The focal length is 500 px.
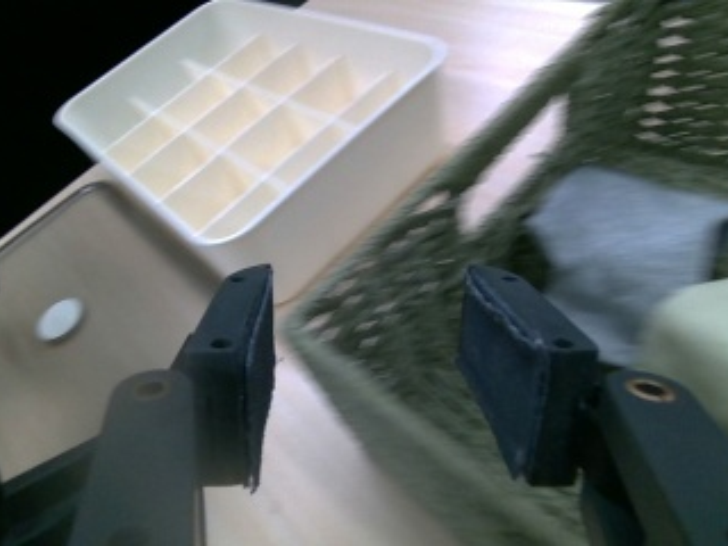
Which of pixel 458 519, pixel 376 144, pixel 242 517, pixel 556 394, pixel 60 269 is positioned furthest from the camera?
pixel 60 269

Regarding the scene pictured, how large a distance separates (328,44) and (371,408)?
1.097 feet

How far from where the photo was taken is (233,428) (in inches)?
2.87

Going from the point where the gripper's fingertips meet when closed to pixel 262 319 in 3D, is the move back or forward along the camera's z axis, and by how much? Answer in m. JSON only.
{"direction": "back", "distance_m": 0.027}

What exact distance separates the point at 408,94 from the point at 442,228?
0.130m

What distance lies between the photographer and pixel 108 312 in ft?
1.159

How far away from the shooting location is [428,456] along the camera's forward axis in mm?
130

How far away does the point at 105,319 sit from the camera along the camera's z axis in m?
0.349

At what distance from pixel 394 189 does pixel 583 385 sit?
27.4cm

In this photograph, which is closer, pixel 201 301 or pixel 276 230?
pixel 276 230

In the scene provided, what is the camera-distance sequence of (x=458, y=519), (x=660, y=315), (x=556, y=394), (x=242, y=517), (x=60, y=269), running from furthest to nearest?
(x=60, y=269), (x=242, y=517), (x=660, y=315), (x=458, y=519), (x=556, y=394)

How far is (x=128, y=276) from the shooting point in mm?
371

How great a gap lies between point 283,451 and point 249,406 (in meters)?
0.201

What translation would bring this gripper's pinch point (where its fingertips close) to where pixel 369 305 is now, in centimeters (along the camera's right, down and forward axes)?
(0.2, 0.4, 7.2)

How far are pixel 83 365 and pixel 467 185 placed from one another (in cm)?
28.8

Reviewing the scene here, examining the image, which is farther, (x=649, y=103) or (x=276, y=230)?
(x=649, y=103)

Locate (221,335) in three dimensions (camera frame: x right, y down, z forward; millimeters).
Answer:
(-22, 10, 74)

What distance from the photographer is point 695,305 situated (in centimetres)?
19.7

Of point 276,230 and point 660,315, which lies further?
point 276,230

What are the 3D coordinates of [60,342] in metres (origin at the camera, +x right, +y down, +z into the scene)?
(-0.226, 0.052, 0.348)

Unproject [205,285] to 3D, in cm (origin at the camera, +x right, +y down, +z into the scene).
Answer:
(-11.3, 0.9, 34.3)

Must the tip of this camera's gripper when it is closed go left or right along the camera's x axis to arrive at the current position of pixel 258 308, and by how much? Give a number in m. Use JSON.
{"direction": "left", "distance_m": 0.018}

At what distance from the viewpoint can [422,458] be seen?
14.0cm

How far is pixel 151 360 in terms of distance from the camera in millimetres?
316

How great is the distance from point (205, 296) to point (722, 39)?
0.325m

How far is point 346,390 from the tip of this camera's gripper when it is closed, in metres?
0.048

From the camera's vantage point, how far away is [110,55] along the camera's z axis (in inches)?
42.19
